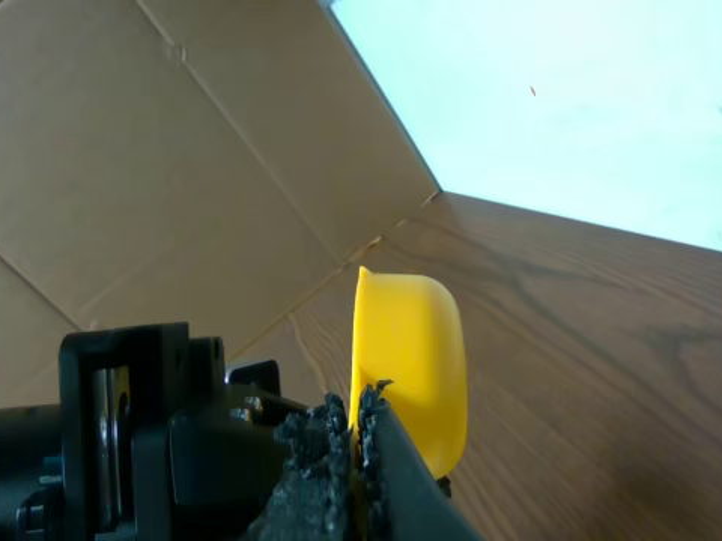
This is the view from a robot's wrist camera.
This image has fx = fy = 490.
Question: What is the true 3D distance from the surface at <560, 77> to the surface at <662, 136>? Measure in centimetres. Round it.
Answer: ~10cm.

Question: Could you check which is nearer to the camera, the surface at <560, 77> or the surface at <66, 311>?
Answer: The surface at <560, 77>.

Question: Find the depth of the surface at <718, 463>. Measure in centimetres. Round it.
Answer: ~30cm.

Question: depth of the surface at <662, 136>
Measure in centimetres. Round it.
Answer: ~39cm.

